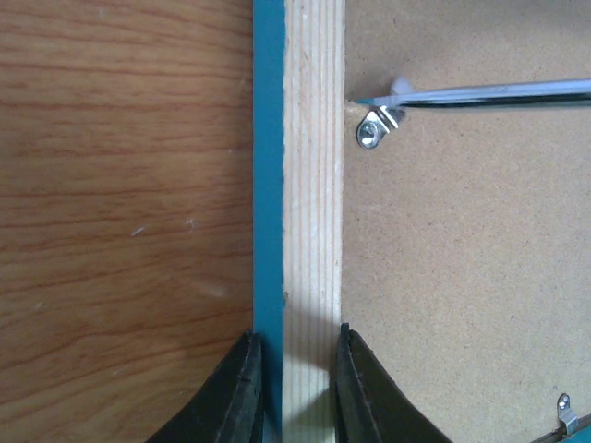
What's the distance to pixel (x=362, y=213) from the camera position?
About 10.4 cm
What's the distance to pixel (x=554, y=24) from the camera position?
About 13.0 cm
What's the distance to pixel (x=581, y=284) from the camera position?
About 15.9 cm
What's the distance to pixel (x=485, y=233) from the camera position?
About 12.7 cm
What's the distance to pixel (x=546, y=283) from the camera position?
About 14.7 cm
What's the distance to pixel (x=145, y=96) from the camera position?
About 8.1 cm
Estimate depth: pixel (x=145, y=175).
About 8.2 cm
